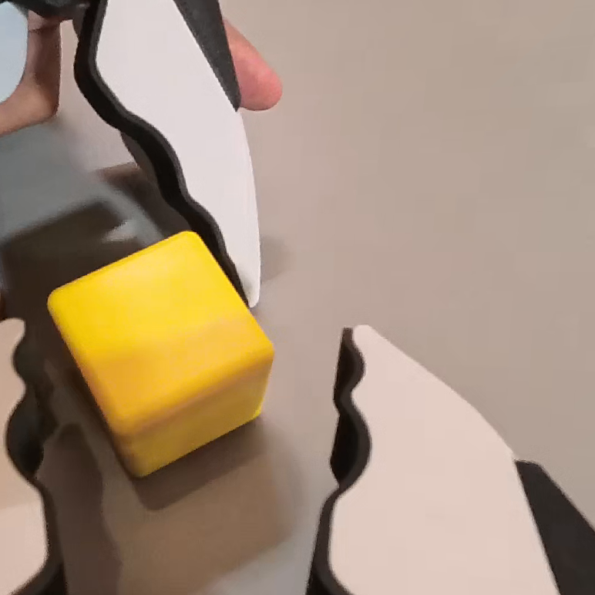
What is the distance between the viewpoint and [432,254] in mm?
215

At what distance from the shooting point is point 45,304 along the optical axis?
0.606 feet

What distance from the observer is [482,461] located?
0.314 feet

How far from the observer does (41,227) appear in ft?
0.655

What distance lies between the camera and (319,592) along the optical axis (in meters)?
0.073
